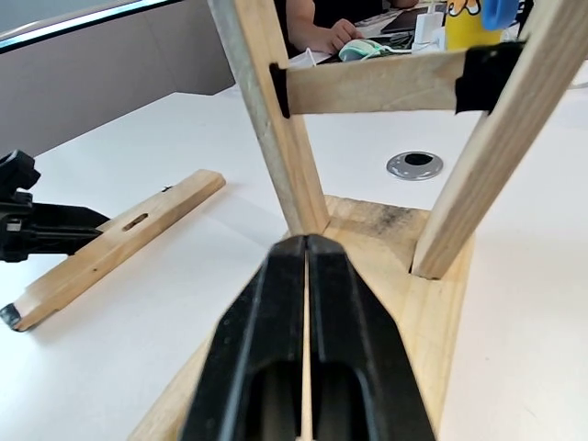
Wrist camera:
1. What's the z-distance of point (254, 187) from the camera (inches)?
13.7 in.
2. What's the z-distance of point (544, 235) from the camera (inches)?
8.3 in.
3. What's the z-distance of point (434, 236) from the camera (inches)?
6.4 in.
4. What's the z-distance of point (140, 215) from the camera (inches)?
12.2 in.
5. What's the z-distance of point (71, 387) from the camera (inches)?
7.7 in.
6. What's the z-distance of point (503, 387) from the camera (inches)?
5.8 in.
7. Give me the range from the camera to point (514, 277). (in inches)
7.5 in.
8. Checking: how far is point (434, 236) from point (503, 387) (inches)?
3.4 in.
